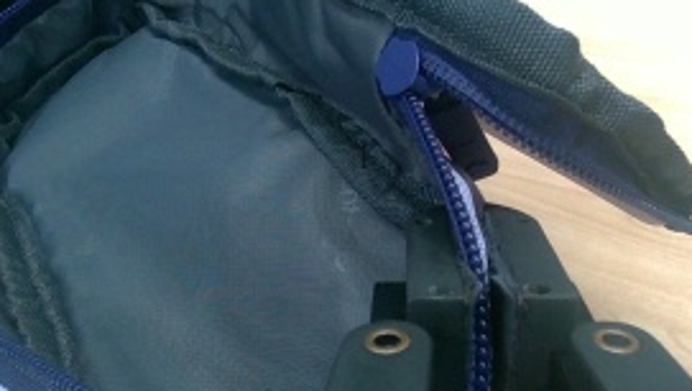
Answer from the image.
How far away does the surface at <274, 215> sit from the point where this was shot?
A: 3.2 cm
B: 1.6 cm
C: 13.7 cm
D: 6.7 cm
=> C: 13.7 cm
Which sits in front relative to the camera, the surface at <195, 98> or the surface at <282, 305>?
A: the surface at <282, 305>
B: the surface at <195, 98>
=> A: the surface at <282, 305>
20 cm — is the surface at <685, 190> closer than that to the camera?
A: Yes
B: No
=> A: Yes
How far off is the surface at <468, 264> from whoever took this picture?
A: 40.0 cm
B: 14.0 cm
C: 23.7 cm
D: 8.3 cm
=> D: 8.3 cm
